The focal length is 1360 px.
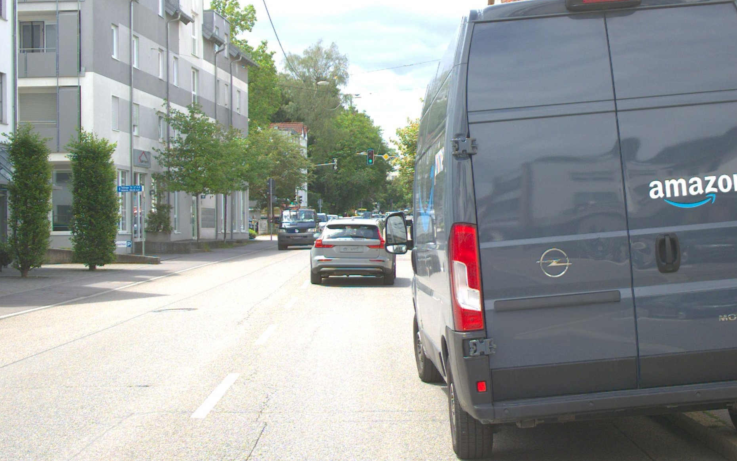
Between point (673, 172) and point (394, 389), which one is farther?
point (394, 389)

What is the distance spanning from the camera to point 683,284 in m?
7.44

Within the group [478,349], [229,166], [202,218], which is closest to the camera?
[478,349]

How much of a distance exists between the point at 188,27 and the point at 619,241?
195 feet

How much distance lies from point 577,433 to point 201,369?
21.5 ft

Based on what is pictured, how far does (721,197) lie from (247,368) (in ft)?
24.8

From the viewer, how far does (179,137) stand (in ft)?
207

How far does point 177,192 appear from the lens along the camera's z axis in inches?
2473

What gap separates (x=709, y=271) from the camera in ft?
24.3

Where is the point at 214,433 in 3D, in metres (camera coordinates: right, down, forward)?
(-1.10, 1.44, 9.72)

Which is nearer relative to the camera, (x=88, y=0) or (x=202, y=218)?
(x=88, y=0)

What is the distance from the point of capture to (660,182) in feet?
24.5

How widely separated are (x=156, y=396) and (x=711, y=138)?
6123mm

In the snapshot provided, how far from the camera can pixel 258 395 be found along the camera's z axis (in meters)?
11.8

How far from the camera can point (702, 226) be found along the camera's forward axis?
745cm

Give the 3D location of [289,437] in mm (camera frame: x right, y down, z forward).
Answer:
(-552, 1441, 9536)

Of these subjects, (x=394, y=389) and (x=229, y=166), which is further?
(x=229, y=166)

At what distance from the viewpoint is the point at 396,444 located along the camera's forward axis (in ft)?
29.9

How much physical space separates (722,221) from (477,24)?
1725 millimetres

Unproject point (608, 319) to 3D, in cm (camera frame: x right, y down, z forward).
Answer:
(131, 48, 743)

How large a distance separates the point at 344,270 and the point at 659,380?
2190 centimetres

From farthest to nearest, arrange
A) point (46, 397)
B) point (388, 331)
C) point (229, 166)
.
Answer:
point (229, 166)
point (388, 331)
point (46, 397)

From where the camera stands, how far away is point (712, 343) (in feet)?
24.4
